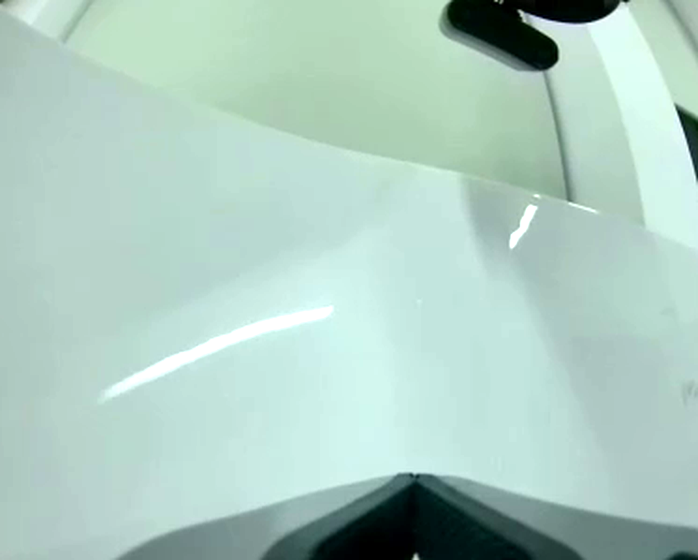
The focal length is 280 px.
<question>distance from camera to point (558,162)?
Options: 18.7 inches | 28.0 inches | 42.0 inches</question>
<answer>18.7 inches</answer>
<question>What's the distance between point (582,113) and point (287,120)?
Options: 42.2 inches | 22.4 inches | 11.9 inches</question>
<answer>22.4 inches</answer>
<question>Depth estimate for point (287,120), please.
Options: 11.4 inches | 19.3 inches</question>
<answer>19.3 inches</answer>
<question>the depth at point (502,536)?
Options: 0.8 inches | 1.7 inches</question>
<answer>1.7 inches</answer>
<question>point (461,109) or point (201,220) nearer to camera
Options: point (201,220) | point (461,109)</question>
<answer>point (201,220)</answer>
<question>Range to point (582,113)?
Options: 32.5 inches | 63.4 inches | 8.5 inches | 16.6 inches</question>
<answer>16.6 inches</answer>
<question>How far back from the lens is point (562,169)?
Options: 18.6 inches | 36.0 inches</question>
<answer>18.6 inches</answer>
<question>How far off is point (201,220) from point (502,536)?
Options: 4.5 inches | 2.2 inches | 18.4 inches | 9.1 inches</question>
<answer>18.4 inches</answer>
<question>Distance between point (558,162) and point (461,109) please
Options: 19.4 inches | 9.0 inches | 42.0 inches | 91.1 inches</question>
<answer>9.0 inches</answer>
